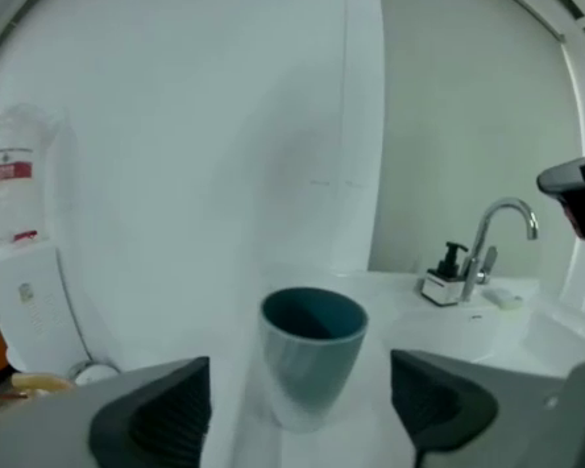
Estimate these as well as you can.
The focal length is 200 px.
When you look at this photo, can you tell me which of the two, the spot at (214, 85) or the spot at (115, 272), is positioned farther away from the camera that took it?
spot at (115, 272)
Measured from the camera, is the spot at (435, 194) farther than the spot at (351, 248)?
Yes
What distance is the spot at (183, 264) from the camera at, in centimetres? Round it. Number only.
49
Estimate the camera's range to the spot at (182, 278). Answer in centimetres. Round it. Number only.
49
